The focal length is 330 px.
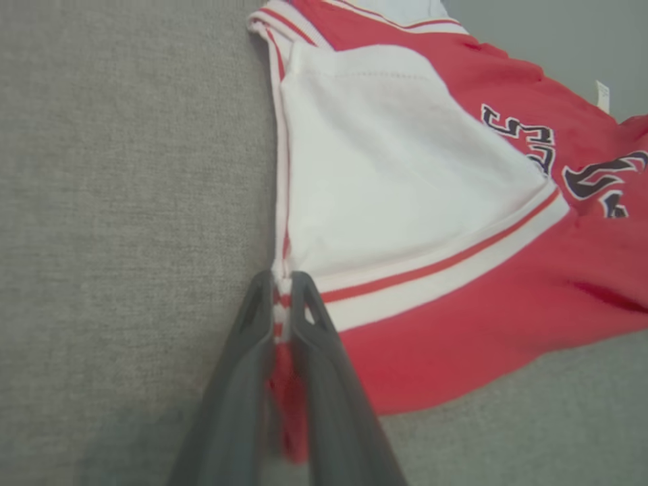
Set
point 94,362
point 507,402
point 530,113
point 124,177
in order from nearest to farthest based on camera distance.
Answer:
point 94,362
point 124,177
point 507,402
point 530,113

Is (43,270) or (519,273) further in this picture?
(519,273)

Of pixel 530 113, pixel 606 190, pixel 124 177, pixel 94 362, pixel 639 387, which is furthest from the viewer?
pixel 530 113

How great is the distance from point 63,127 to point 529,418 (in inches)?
8.09

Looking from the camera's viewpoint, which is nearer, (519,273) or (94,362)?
(94,362)

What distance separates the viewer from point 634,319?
17.7 cm

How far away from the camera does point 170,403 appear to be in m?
0.081

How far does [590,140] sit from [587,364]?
0.571 ft

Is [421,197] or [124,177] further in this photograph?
[421,197]

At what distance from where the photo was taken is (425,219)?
14.1 centimetres

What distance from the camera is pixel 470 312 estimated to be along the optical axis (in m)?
0.135

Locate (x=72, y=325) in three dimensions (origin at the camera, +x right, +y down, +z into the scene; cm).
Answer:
(-6.5, 2.1, 7.7)

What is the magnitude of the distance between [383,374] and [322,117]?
10.6 cm

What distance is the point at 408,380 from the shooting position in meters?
0.114

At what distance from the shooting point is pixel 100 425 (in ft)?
0.237

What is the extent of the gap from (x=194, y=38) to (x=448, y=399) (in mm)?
184

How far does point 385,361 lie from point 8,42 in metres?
0.173

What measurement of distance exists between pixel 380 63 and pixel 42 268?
152 mm

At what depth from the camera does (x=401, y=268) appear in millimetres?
128

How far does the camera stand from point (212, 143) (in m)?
0.122

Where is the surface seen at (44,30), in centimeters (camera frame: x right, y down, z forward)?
(-10.5, -8.1, 11.3)

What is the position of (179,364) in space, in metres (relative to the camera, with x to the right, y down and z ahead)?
(-0.040, 0.033, 0.086)

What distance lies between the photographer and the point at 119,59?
0.122m
